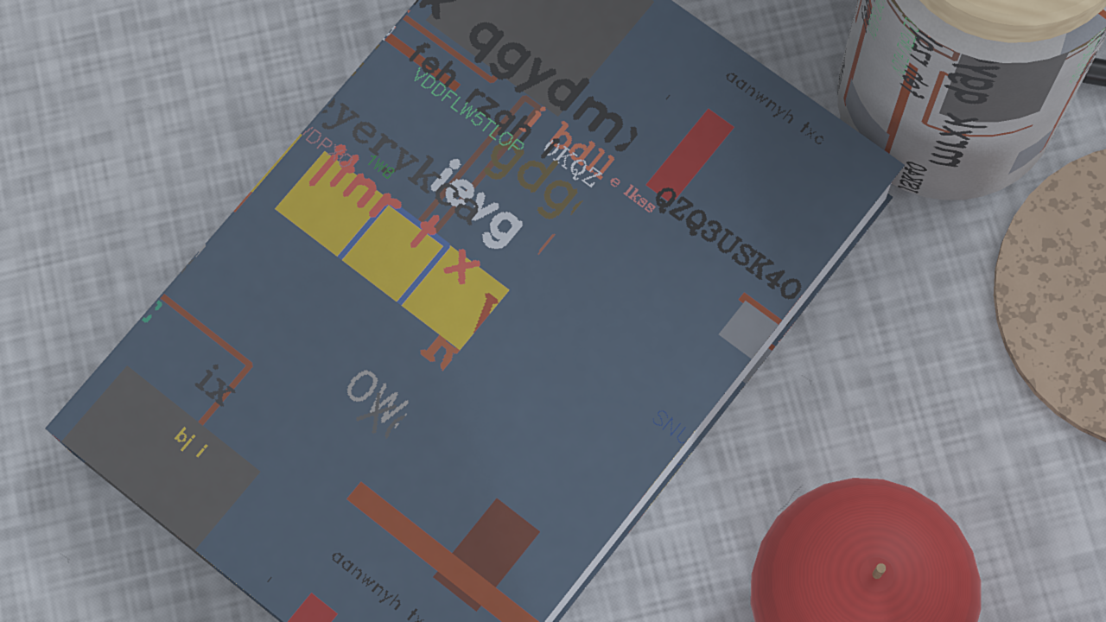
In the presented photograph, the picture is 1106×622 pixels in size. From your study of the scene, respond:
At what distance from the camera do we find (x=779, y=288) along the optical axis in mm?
659

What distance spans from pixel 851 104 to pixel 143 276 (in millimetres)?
228

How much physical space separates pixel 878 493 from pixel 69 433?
0.24 m

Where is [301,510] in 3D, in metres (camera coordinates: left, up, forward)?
(0.073, -0.058, 0.644)

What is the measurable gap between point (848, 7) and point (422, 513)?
219 mm

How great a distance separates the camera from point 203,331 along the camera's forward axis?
2.165 feet

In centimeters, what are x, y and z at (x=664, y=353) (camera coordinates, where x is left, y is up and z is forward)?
(-3.3, -1.3, 65.4)

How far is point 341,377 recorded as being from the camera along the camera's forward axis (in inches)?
25.78

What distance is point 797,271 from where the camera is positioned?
2.166 ft

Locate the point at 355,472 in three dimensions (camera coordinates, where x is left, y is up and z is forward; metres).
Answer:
(0.058, -0.047, 0.646)

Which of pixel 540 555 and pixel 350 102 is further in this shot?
pixel 350 102

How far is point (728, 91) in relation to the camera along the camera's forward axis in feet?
2.22

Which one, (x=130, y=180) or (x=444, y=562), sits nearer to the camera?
(x=444, y=562)

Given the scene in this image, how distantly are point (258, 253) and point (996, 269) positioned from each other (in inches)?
8.95

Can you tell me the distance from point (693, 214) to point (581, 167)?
0.122ft

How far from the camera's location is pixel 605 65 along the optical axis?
681 millimetres

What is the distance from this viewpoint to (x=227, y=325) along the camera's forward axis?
660 millimetres

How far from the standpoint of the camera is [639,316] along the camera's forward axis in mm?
658

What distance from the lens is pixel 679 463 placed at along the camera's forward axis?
67.4 centimetres

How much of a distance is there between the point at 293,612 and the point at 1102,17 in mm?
279
